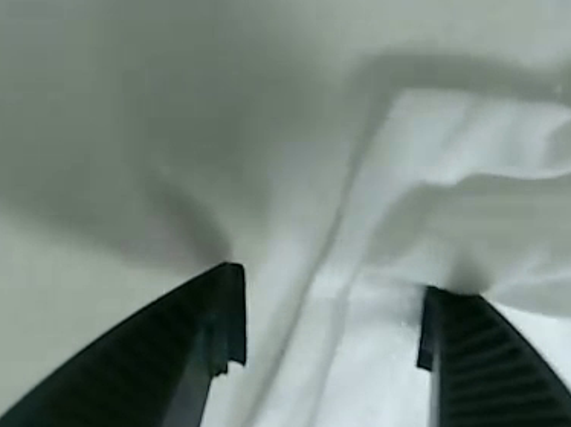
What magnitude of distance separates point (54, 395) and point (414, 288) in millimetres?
60

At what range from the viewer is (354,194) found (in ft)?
0.361

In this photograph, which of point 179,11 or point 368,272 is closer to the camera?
point 179,11

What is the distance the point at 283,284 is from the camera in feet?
0.392

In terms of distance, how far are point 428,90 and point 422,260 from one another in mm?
30

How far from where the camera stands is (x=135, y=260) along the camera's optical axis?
11.8cm

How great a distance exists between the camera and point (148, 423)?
9.1 centimetres

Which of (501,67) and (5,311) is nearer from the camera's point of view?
(501,67)

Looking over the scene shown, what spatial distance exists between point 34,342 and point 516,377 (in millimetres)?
84

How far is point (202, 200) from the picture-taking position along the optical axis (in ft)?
0.368

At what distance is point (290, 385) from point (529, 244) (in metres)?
0.051

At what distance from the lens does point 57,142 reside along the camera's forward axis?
0.353 feet

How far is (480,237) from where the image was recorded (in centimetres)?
11.3

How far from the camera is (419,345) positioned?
120 millimetres

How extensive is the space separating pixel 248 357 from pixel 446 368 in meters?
0.041

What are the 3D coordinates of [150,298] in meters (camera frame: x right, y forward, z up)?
(-0.024, 0.122, -0.015)

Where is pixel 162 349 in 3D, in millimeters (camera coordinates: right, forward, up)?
(-19, 106, -21)

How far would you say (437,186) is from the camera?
110 millimetres

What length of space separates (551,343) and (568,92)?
0.048 m

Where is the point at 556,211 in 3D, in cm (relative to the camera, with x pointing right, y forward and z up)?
(4.3, 11.1, 0.0)
